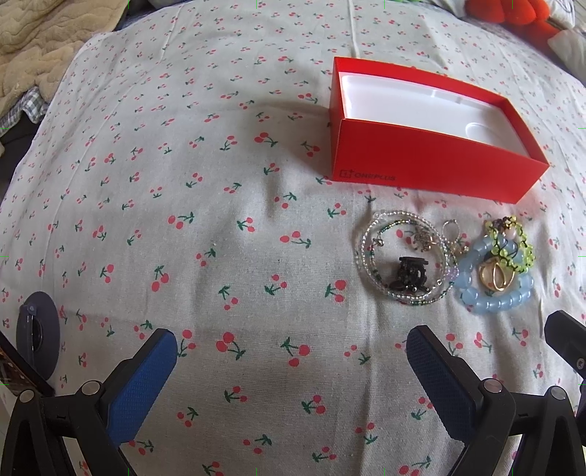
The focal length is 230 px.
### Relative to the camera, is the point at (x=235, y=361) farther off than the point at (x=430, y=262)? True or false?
false

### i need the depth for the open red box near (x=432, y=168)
168 mm

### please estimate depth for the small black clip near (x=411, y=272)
148 mm

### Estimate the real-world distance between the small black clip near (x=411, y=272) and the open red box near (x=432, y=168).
79 mm

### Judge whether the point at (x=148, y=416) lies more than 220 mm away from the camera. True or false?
false

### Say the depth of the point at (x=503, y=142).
171 mm

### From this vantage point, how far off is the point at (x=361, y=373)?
130 mm

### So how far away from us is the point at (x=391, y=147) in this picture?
157 mm

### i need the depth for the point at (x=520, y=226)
164 mm

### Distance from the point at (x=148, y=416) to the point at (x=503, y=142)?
335 mm

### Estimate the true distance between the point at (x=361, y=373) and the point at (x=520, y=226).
176 mm

